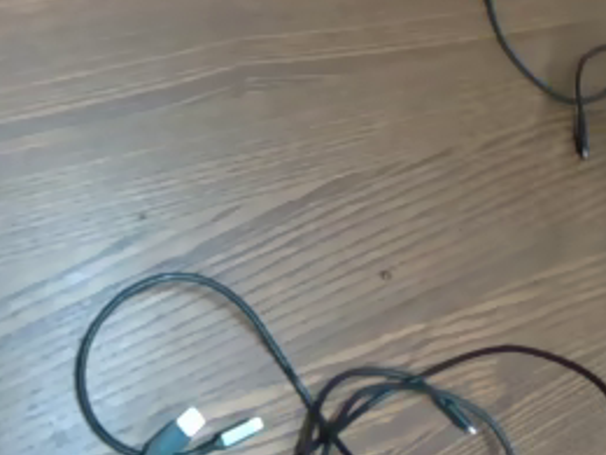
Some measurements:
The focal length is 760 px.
### What's the depth of pixel (264, 43) in this frame? A rough figure will do. Write numbers in words.
Five hundred seventy-four millimetres.

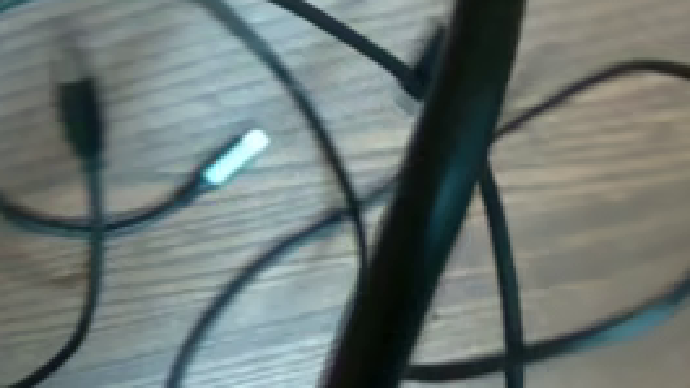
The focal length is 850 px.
### What's the depth of pixel (464, 378) in this frame? A rough figure will do. Write numbers in words.
Three hundred eighty-nine millimetres.

